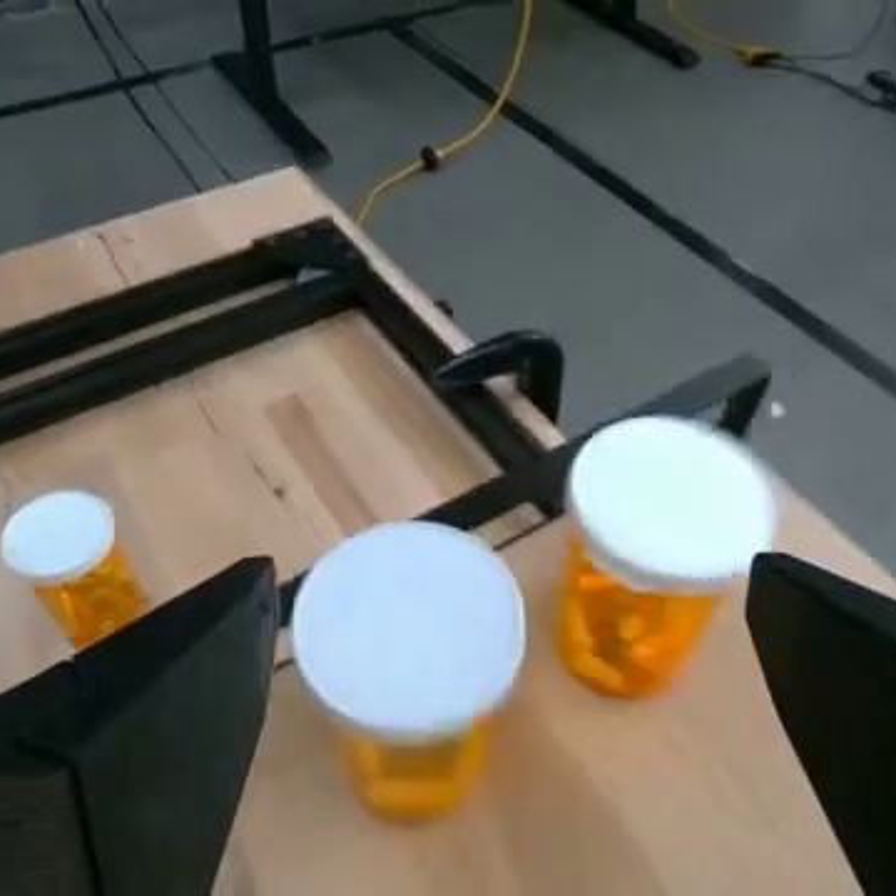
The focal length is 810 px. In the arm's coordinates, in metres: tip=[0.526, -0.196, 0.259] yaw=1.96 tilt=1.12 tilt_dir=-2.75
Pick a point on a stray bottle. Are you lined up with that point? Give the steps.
Stray bottle: at (668, 486)
Going straight down, the gripper lands at: (493, 847)
Offset right in the picture ≈ 0.036 m
Offset up in the picture ≈ 0.054 m
Picture right, in the arm's axes = (cos(yaw), sin(yaw)) = (cos(1.96), sin(1.96)) = (-0.379, 0.925)
Picture up, in the arm's axes = (-sin(yaw), cos(yaw)) = (-0.925, -0.379)
Move = offset right · picture right + offset up · picture up = 0.036 · (-0.379, 0.925) + 0.054 · (-0.925, -0.379) = (-0.064, 0.013) m
Goal = tip + move = (0.526, -0.196) + (-0.064, 0.013) = (0.462, -0.183) m
Distance to move = √((-0.064)² + 0.013²) = 0.065 m
Lined up (within 0.02 m)? 0.065 ≥ 0.02, so no
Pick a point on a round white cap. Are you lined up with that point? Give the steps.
Round white cap: at (60, 531)
Going straight down, the gripper lands at: (493, 847)
Offset right in the picture ≈ -0.175 m
Offset up in the picture ≈ 0.147 m
Picture right, in the arm's axes = (cos(yaw), sin(yaw)) = (cos(1.96), sin(1.96)) = (-0.379, 0.925)
Picture up, in the arm's axes = (-sin(yaw), cos(yaw)) = (-0.925, -0.379)
Move = offset right · picture right + offset up · picture up = -0.175 · (-0.379, 0.925) + 0.147 · (-0.925, -0.379) = (-0.070, -0.218) m
Goal = tip + move = (0.526, -0.196) + (-0.070, -0.218) = (0.456, -0.414) m
Distance to move = √((-0.070)² + (-0.218)²) = 0.229 m
Lined up (within 0.02 m)? 0.229 ≥ 0.02, so no
